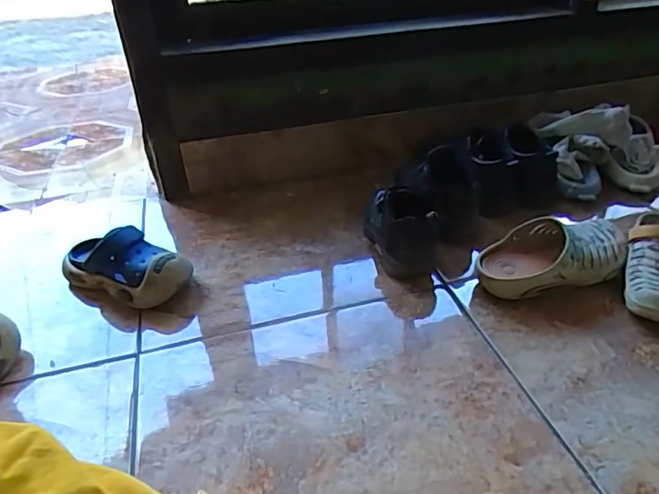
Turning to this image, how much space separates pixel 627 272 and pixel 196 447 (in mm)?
555

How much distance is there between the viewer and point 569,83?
1.01m

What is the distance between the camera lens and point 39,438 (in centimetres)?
27.6

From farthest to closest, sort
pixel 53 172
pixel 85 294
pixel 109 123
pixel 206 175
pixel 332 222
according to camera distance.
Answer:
1. pixel 109 123
2. pixel 53 172
3. pixel 206 175
4. pixel 332 222
5. pixel 85 294

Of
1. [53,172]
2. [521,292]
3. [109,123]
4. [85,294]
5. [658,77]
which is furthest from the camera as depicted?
[109,123]

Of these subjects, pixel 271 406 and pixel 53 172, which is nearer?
pixel 271 406

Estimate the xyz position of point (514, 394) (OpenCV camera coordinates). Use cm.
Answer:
(19.6, 15.6, 54.0)

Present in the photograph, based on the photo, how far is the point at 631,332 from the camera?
1.977 ft

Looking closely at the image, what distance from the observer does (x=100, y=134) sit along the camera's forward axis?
4.389ft

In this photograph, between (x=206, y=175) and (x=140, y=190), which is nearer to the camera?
(x=206, y=175)

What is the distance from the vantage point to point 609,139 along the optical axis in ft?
2.96

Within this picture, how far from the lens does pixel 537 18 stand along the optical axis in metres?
0.94

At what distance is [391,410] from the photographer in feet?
1.75

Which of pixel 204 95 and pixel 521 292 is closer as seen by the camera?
pixel 521 292

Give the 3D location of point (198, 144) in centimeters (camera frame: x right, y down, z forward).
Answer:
(-22.5, -17.6, 89.0)

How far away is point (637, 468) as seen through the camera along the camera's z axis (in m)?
0.47

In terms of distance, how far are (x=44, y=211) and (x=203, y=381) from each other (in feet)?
2.01

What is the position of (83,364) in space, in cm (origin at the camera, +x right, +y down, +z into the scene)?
(-29.1, 13.9, 61.2)

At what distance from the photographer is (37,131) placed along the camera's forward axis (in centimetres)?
143.7

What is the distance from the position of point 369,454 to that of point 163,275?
1.129 feet

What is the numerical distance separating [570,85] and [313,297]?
708 mm

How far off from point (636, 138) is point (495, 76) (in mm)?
272

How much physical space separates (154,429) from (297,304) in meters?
0.23
